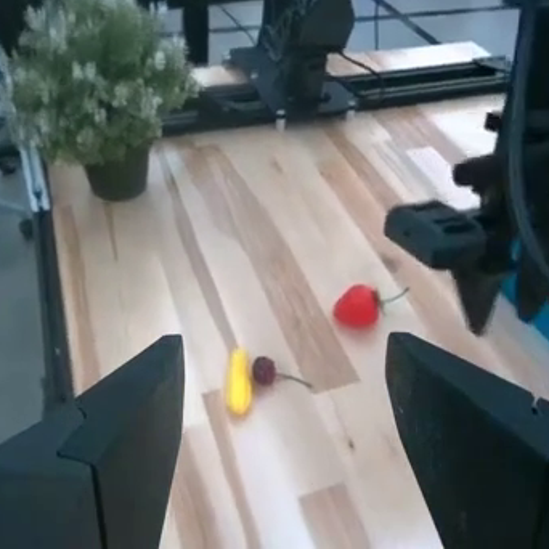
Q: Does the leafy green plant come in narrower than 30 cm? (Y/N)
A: Y
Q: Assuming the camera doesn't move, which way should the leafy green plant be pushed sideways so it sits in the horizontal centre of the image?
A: right
